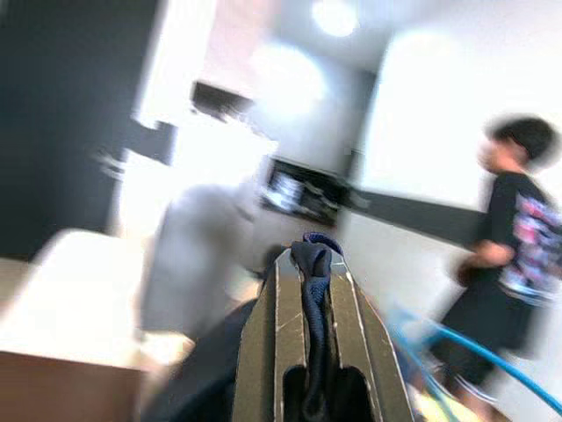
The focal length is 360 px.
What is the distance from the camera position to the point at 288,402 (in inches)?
2.57

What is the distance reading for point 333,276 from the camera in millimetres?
87

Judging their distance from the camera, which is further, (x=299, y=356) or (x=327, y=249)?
(x=327, y=249)

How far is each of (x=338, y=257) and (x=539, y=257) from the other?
139.4 cm

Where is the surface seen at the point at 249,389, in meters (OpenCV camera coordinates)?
(-0.006, 0.031, 0.062)

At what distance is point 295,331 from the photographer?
7.1 centimetres

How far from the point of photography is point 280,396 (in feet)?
0.20

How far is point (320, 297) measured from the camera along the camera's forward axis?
0.271 feet

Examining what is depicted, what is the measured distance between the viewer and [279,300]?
7.8 centimetres

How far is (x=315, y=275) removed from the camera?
8.7 centimetres

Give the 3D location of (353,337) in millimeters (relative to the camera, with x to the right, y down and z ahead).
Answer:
(14, 25, 71)

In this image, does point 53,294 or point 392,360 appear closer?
point 392,360

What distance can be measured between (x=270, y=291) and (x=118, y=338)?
1020 mm

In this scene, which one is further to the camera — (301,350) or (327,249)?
(327,249)

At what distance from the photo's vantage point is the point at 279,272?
0.285 feet

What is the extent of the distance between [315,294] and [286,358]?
0.063 feet
